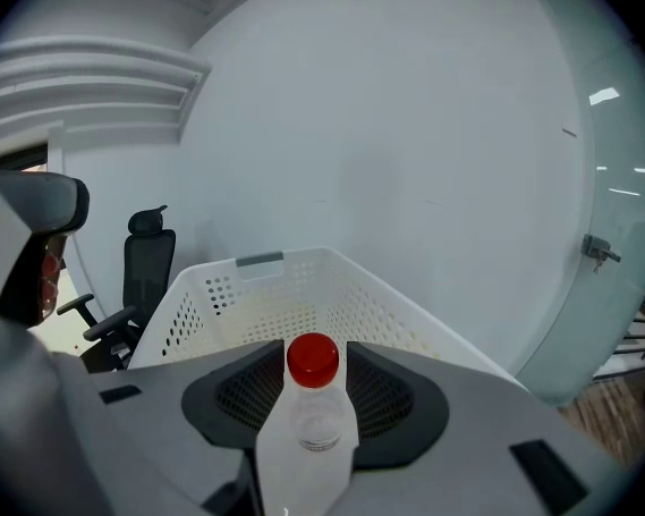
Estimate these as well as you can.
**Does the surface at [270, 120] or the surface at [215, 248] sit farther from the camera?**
The surface at [215, 248]

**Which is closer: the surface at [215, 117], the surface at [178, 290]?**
The surface at [178, 290]

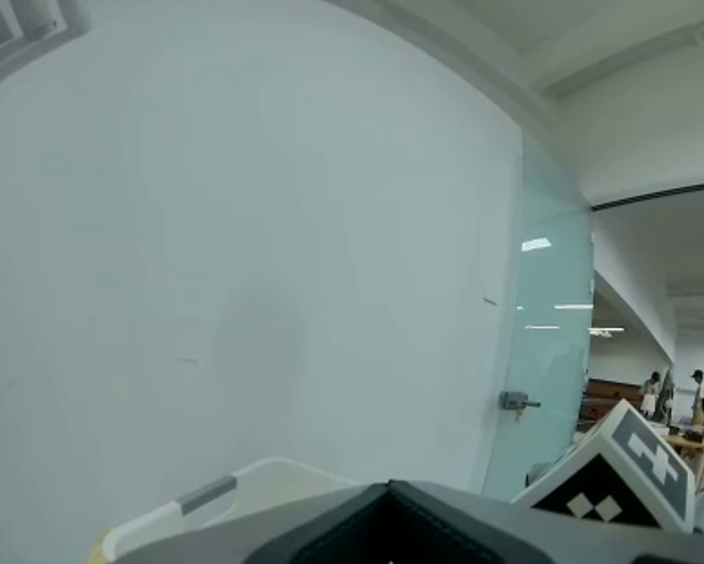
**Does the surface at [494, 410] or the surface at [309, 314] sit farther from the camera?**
The surface at [494, 410]

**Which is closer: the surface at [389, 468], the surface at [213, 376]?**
The surface at [213, 376]

